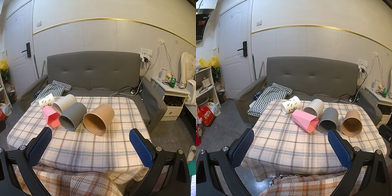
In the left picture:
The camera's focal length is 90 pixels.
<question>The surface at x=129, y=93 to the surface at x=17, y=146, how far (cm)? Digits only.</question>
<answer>104.6</answer>
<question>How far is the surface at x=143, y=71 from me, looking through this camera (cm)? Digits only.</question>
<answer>105.0</answer>
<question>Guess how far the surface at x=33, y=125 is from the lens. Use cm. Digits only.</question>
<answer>31.5</answer>
